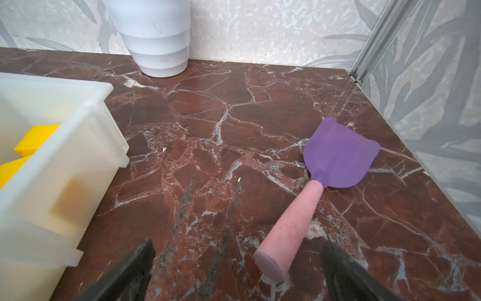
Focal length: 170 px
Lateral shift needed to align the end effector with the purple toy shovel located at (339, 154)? 13.1 cm to the right
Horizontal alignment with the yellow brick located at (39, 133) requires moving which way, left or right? Left
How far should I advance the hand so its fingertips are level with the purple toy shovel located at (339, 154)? Approximately 12.1 cm
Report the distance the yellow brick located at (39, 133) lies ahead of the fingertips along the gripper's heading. Approximately 10.2 cm
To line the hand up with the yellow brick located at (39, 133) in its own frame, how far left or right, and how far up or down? 19.7 cm to the left and 2.5 cm up
